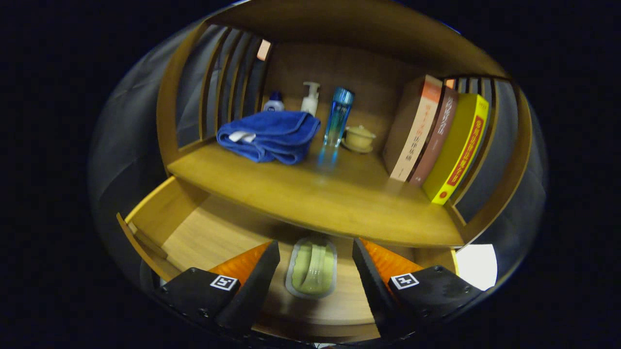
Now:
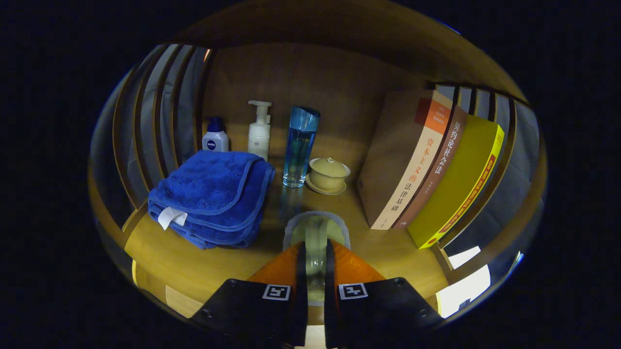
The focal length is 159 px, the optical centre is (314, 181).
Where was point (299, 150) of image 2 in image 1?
[338, 118]
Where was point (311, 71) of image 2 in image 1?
[349, 66]
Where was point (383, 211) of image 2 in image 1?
[399, 160]
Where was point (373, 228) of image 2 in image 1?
[392, 176]
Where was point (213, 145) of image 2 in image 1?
[273, 110]
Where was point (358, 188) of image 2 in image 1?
[383, 155]
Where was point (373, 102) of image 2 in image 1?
[394, 89]
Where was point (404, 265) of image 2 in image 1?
[417, 205]
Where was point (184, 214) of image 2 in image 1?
[253, 135]
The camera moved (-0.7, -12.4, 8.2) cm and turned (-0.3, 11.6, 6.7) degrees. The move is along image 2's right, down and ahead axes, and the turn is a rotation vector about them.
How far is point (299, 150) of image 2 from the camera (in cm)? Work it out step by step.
Same point in image 1: (338, 118)
Lens distortion: too large to triangulate
Estimated depth ≈ 28.6 cm
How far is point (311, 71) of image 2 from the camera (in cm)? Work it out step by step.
Same point in image 1: (349, 66)
Lens distortion: too large to triangulate
Estimated depth ≈ 24.8 cm
